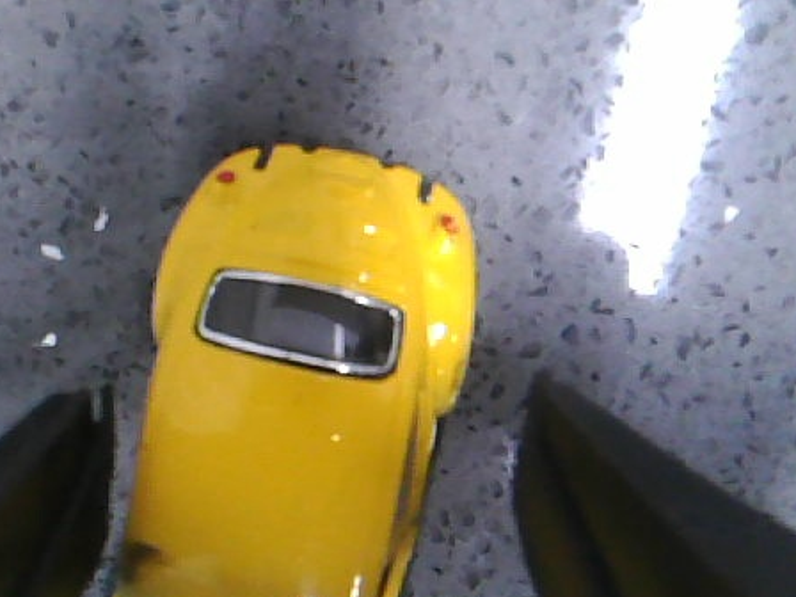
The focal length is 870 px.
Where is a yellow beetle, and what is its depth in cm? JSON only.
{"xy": [315, 301], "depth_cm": 11.1}
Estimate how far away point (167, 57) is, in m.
0.14
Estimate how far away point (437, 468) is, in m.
0.14
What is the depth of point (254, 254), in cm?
11.5
